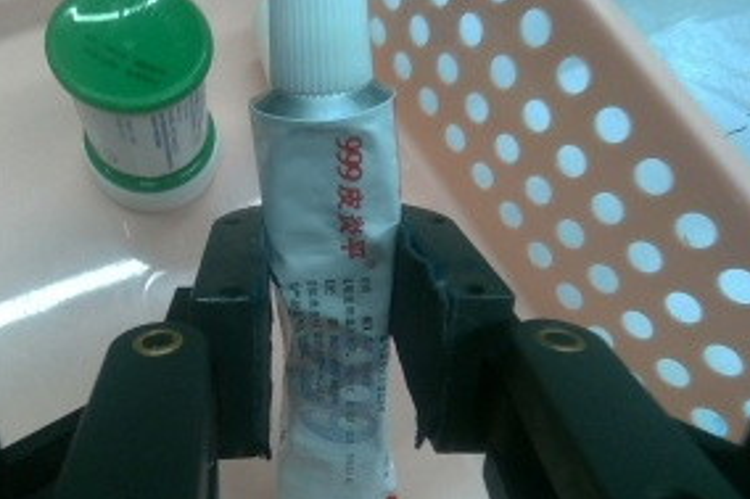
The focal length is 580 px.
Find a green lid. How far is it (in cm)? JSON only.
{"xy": [128, 38], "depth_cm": 13.6}
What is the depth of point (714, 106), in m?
0.227
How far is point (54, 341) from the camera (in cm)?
16.8
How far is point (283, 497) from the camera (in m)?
0.123
